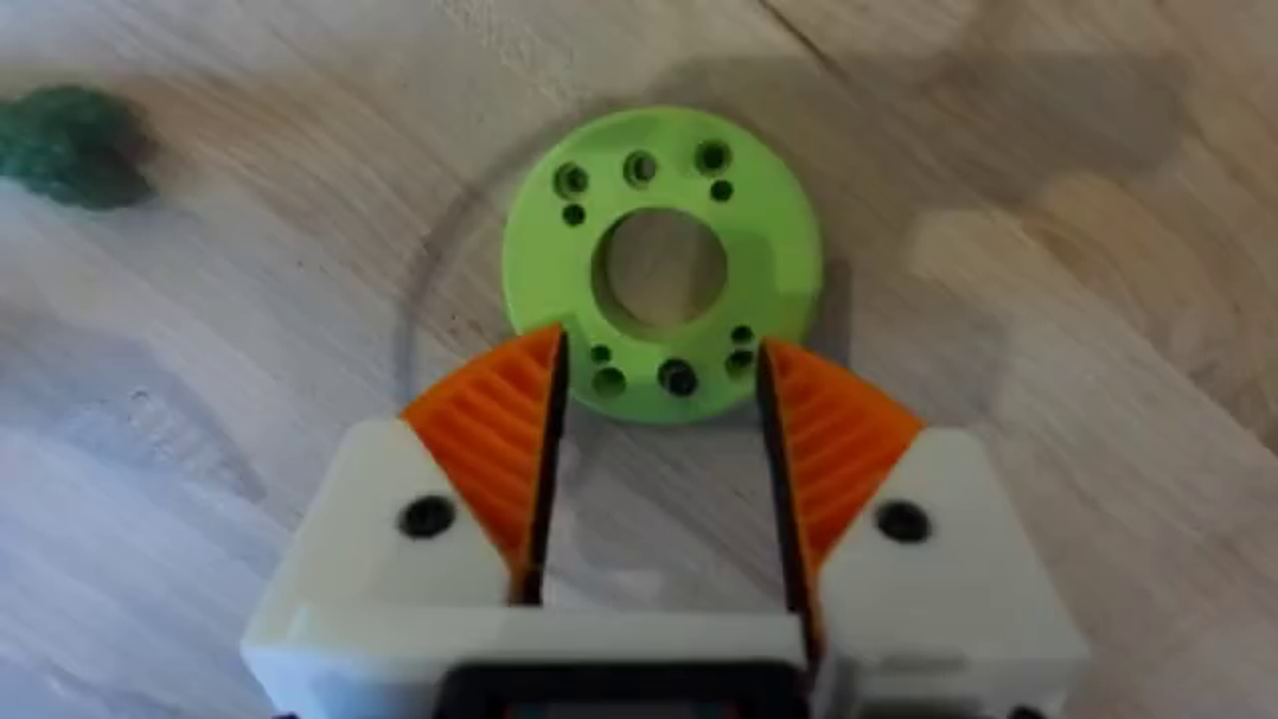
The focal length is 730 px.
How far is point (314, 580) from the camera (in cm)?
13.0
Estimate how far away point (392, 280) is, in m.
0.235
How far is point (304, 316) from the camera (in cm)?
23.9
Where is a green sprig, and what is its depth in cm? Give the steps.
Location: (76, 144)
Endpoints: (76, 86), (76, 204)
Size in pixels = 204 - 86 = 118 px
Real size ≈ 3.4 cm
Distance from the camera = focal length * real size / size in pixels = 730 * 3.4 / 118 = 21.0 cm
